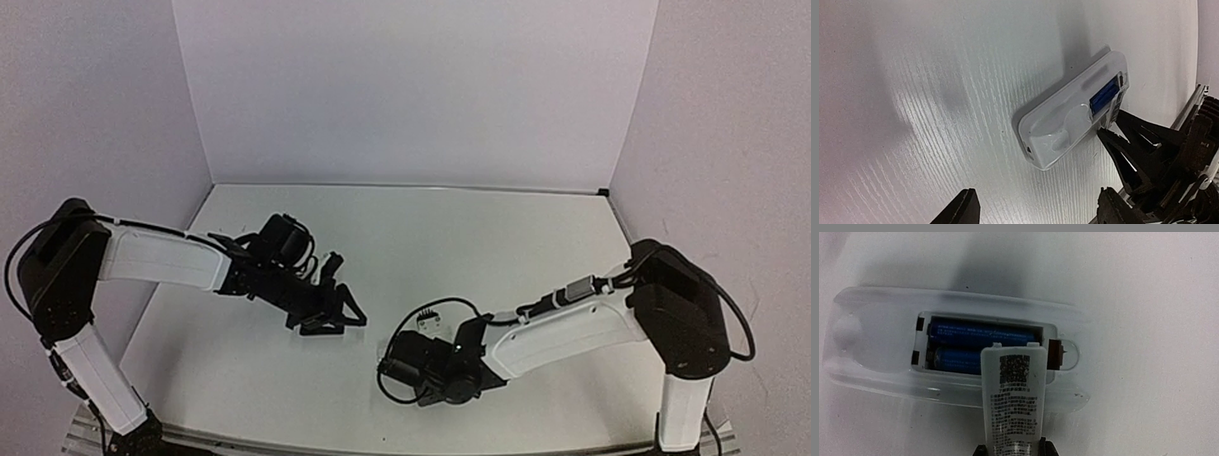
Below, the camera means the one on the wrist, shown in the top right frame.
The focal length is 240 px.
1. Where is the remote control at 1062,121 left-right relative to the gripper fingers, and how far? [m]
right by 0.018 m
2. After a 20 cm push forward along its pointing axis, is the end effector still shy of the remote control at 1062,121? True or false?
false
